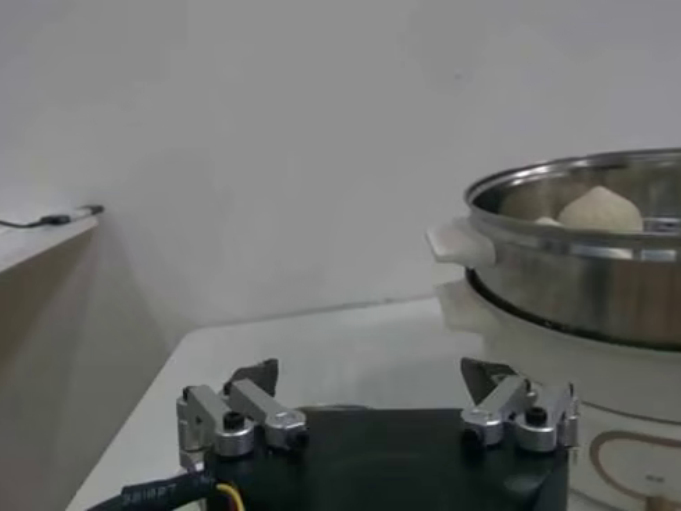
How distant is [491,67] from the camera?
0.620 metres

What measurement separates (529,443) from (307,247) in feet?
1.888

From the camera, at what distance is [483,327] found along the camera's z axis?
1.208ft

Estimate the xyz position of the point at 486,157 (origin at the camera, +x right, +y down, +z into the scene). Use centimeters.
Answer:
(21.1, -14.2, 65.9)

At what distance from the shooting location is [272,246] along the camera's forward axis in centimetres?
70.8

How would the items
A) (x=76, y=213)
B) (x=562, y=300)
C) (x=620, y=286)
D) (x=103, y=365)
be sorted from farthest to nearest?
(x=103, y=365)
(x=76, y=213)
(x=562, y=300)
(x=620, y=286)

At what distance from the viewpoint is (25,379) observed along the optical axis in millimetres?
786

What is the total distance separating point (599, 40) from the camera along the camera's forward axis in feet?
1.987

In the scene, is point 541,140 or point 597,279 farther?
point 541,140

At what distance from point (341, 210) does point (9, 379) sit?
649 millimetres

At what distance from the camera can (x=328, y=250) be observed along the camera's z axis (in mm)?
708

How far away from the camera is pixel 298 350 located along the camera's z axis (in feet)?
2.038

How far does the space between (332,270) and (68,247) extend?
1.361 ft

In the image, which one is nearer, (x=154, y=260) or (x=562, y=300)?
(x=562, y=300)

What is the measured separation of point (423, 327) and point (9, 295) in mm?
666

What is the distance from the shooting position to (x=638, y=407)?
288 mm

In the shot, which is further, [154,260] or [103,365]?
[103,365]

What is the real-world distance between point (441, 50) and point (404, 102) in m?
0.082

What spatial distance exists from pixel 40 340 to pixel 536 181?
31.35 inches

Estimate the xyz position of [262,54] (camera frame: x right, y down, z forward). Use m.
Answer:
(-0.106, -0.273, 0.624)

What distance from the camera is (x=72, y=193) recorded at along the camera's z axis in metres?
0.691

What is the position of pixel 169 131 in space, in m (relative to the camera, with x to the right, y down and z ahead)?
(-0.246, -0.179, 0.660)

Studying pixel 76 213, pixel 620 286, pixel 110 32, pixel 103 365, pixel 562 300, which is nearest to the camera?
pixel 620 286
